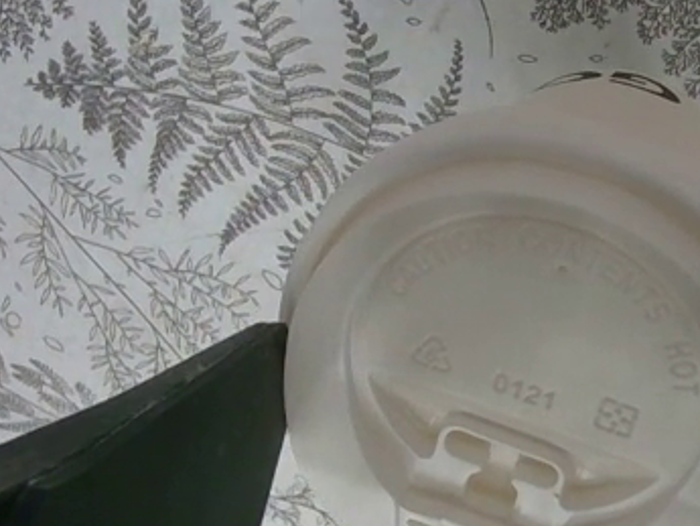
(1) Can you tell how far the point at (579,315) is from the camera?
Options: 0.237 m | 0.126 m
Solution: 0.126 m
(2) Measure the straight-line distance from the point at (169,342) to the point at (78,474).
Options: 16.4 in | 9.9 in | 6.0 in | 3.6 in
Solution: 9.9 in
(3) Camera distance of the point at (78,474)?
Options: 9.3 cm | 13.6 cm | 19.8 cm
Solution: 9.3 cm
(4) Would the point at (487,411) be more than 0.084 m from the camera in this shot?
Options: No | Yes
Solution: Yes
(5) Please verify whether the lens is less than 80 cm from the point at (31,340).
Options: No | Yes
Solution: Yes
